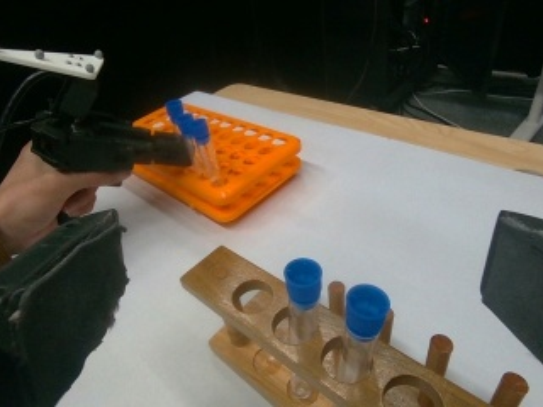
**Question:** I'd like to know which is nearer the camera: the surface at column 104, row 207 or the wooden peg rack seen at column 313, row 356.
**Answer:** wooden peg rack seen at column 313, row 356

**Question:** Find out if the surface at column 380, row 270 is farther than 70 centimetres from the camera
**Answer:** no

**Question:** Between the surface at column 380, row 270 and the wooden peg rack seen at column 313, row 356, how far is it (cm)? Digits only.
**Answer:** 15.8

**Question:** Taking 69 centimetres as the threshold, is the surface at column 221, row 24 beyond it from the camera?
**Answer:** yes

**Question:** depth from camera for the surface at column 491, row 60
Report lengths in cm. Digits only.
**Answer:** 145.5

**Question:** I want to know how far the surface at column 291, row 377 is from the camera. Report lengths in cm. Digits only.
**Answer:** 23.4

